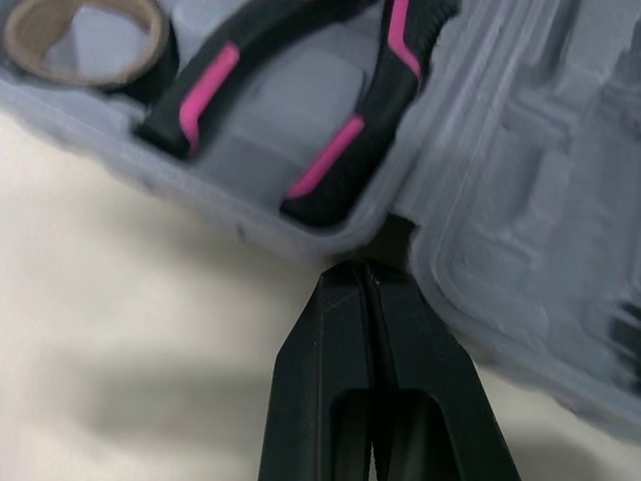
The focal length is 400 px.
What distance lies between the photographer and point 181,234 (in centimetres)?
9.7

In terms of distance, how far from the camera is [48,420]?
0.263ft

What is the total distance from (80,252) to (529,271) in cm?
11.0

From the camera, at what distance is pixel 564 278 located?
10.0cm

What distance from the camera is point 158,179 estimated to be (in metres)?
0.09

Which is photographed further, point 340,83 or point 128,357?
point 340,83

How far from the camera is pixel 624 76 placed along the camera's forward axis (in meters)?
0.12

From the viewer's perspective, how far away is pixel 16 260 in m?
0.09

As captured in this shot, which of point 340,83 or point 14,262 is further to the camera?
point 340,83

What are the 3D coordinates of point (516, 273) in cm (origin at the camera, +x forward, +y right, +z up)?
(9.6, 4.8, -0.8)

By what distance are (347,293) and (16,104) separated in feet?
0.28

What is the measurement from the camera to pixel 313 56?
0.11 m

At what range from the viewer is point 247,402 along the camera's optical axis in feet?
0.28

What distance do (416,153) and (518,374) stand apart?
53 millimetres

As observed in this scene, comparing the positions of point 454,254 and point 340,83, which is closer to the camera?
point 454,254

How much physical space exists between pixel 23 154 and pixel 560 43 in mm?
154

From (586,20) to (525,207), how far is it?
70mm

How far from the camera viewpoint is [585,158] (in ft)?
0.37

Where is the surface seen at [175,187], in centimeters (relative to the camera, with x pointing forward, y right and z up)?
(8.5, -3.2, 1.1)

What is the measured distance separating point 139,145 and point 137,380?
2.03 inches

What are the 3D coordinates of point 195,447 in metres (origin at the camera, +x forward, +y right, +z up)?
(0.082, -0.027, -0.044)
